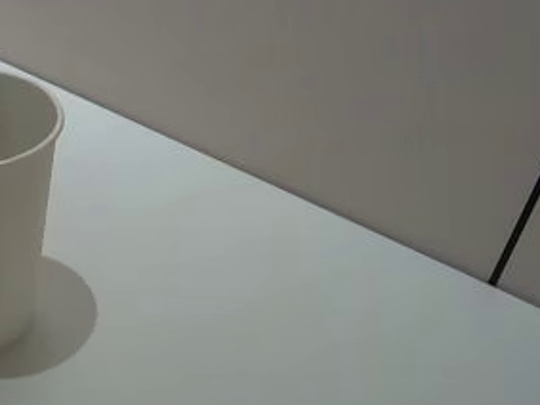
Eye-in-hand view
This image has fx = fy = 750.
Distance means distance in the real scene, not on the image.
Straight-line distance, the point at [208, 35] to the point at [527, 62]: 19.2cm.
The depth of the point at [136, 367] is 36.3cm.
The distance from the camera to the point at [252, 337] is 39.7cm.
